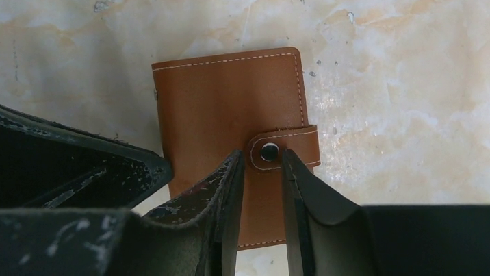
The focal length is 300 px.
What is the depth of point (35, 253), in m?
0.031
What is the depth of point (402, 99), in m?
0.176
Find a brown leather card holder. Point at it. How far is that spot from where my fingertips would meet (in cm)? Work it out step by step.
Where the fingertips would meet: pixel (263, 154), depth ≈ 14.9 cm
Brown leather card holder: pixel (231, 96), depth ≈ 15.3 cm
Ahead = object depth - fingertip depth = 15.3 - 14.9 = 0.4 cm
Right of the fingertips ≈ -1.6 cm
Down from the fingertips ≈ -2.9 cm
Total distance = √(ahead² + right² + down²) = √(0.4² + (-1.6)² + (-2.9)²) = 3.3 cm
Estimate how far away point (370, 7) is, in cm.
17.0
